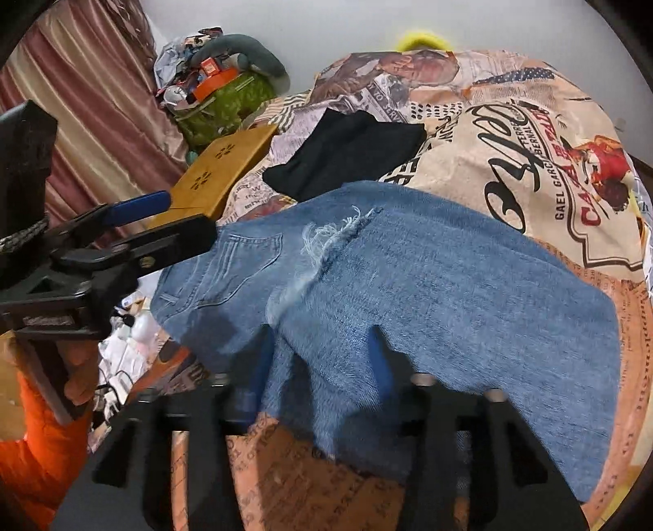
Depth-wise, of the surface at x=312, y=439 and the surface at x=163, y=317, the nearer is the surface at x=312, y=439.
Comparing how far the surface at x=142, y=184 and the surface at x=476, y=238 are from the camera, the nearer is the surface at x=476, y=238.
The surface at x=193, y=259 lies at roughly 38.3 cm from the camera.
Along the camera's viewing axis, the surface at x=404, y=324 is 13.4 cm out.
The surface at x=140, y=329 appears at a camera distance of 42.3 cm.
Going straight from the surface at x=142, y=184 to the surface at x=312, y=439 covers 173.2 cm.
